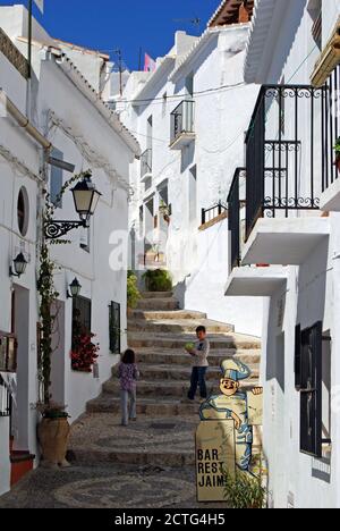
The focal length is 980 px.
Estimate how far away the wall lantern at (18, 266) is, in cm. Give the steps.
Edges: (21, 251), (14, 276)
Actual size ~ 35.7 cm
Apparent size = sqrt((21 - 14)**2 + (276 - 251)**2) = 26 px
Depth = focal length * actual size / apparent size = 980 * 35.7 / 26 = 1345.6 cm
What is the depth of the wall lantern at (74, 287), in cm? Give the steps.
Edges: (75, 277), (69, 297)
Actual size ~ 37.7 cm
Apparent size = sqrt((75 - 69)**2 + (297 - 277)**2) = 21 px
Depth = focal length * actual size / apparent size = 980 * 37.7 / 21 = 1759.3 cm
